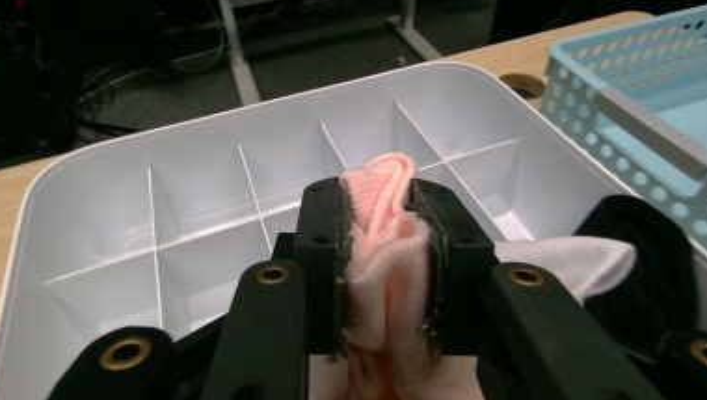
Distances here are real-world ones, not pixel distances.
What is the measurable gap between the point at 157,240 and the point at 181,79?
1.621m

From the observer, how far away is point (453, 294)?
78 mm

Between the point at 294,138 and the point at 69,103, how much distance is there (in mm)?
1538

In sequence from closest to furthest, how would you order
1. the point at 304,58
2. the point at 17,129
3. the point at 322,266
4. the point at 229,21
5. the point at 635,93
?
the point at 322,266
the point at 635,93
the point at 17,129
the point at 229,21
the point at 304,58

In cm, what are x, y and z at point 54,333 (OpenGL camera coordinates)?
(-15.6, -7.0, -20.5)

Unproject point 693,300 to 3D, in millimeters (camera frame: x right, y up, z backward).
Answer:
(138, -41, -168)

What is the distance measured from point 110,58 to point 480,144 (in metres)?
1.796

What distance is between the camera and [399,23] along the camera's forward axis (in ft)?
5.890

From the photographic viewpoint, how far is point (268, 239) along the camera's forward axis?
22.4cm

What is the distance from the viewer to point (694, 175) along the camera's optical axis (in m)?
0.227

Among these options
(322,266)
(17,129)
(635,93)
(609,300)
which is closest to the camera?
(322,266)

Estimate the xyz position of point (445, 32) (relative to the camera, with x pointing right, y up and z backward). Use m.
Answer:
(0.407, 0.743, -1.789)

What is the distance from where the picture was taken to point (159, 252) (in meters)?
0.222

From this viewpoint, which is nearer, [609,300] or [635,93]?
[609,300]

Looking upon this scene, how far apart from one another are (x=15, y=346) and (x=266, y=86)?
1.489 m

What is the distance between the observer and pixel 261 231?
24.1 centimetres

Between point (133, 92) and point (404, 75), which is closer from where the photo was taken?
point (404, 75)

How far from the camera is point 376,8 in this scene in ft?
6.553

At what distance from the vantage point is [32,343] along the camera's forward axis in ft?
0.609

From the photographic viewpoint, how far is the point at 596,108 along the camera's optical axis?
10.90 inches

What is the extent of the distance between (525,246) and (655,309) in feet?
0.193

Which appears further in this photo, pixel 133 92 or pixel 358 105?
pixel 133 92

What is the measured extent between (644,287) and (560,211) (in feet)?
0.270
